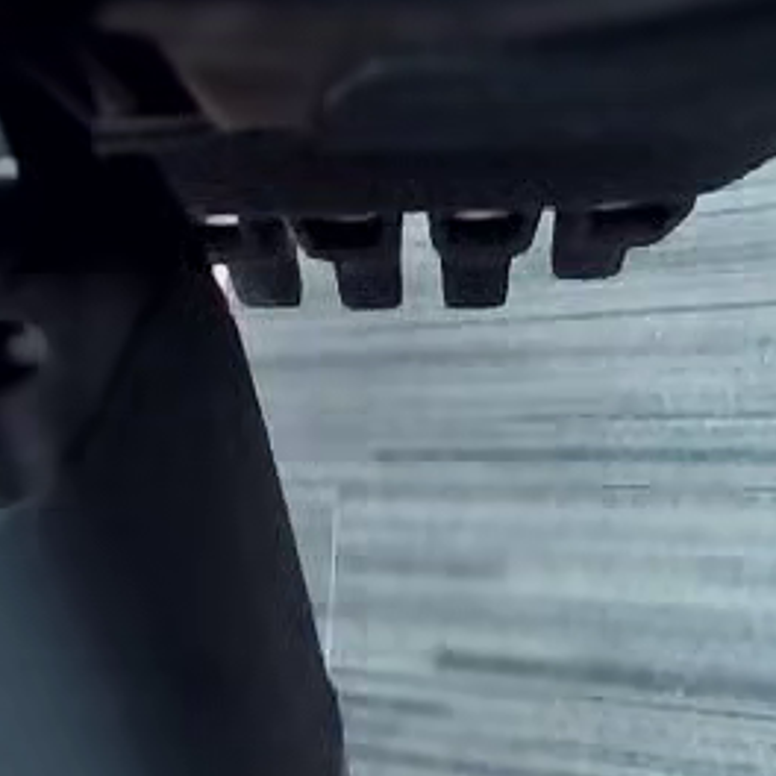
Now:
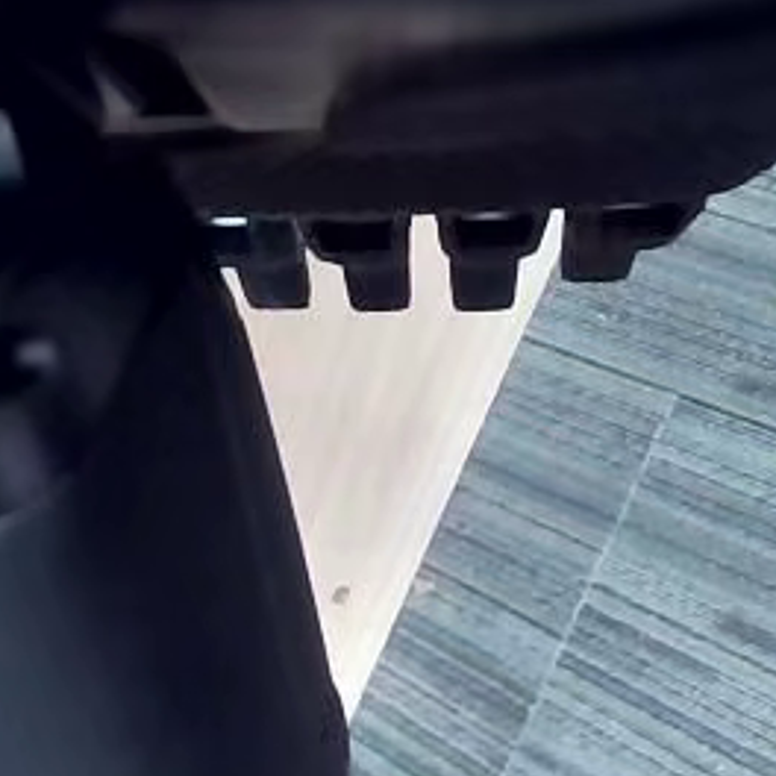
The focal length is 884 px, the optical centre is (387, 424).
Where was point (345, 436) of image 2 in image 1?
hidden
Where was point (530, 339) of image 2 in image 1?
hidden
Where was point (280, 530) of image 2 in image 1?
on the gripper
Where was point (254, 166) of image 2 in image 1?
on the gripper
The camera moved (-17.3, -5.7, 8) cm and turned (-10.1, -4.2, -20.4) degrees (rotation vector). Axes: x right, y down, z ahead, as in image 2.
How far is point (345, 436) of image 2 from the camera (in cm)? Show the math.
Match in image 1: hidden, so can't triangulate
Depth by eye ≈ 59.5 cm
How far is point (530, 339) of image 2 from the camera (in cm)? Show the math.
Match in image 1: hidden, so can't triangulate
Depth by eye ≈ 63.8 cm
